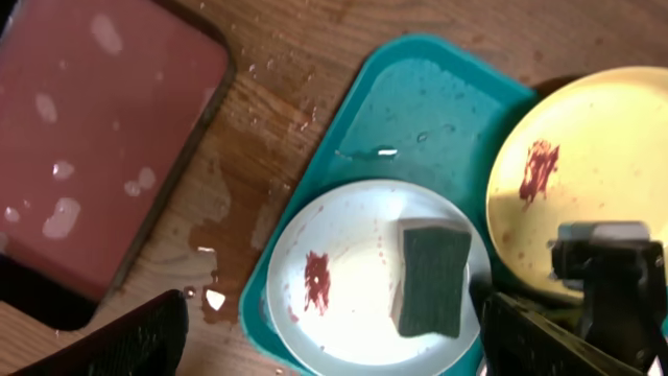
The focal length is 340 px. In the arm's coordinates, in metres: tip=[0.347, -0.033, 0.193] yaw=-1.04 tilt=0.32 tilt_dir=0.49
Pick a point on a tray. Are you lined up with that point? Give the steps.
Tray: at (432, 110)
Spot straight below the gripper: (330, 198)
Gap right in the image ≈ 0.083 m
Gap up in the image ≈ 0.074 m
Image right, in the arm's axes = (cos(yaw), sin(yaw)) = (cos(-1.04), sin(-1.04)) = (0.506, -0.862)
Image up, in the arm's axes = (-sin(yaw), cos(yaw)) = (0.862, 0.506)
Move = gap right × image right + gap up × image up = 0.083 × (0.506, -0.862) + 0.074 × (0.862, 0.506) = (0.106, -0.034) m
Target = tip + move = (0.347, -0.033) + (0.106, -0.034) = (0.453, -0.067) m
Length of the move = √(0.106² + (-0.034)²) = 0.111 m
Lined up (within 0.02 m)? 0.111 ≥ 0.02, so no
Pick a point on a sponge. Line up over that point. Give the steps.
Sponge: at (434, 240)
Spot straight below the gripper: (330, 198)
Gap right in the image ≈ 0.082 m
Gap up in the image ≈ -0.028 m
Image right, in the arm's axes = (cos(yaw), sin(yaw)) = (cos(-1.04), sin(-1.04)) = (0.506, -0.862)
Image up, in the arm's axes = (-sin(yaw), cos(yaw)) = (0.862, 0.506)
Move = gap right × image right + gap up × image up = 0.082 × (0.506, -0.862) + (-0.028) × (0.862, 0.506) = (0.017, -0.085) m
Target = tip + move = (0.347, -0.033) + (0.017, -0.085) = (0.364, -0.118) m
Length of the move = √(0.017² + (-0.085)²) = 0.087 m
Lined up to begin with (within 0.02 m)? 0.087 ≥ 0.02, so no
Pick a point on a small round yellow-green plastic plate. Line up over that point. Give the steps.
Small round yellow-green plastic plate: at (580, 168)
Spot straight below the gripper: (330, 198)
Gap right in the image ≈ 0.208 m
Gap up in the image ≈ 0.028 m
Image right, in the arm's axes = (cos(yaw), sin(yaw)) = (cos(-1.04), sin(-1.04)) = (0.506, -0.862)
Image up, in the arm's axes = (-sin(yaw), cos(yaw)) = (0.862, 0.506)
Move = gap right × image right + gap up × image up = 0.208 × (0.506, -0.862) + 0.028 × (0.862, 0.506) = (0.129, -0.165) m
Target = tip + move = (0.347, -0.033) + (0.129, -0.165) = (0.476, -0.198) m
Length of the move = √(0.129² + (-0.165)²) = 0.209 m
Lined up to begin with (within 0.02 m)? 0.209 ≥ 0.02, so no
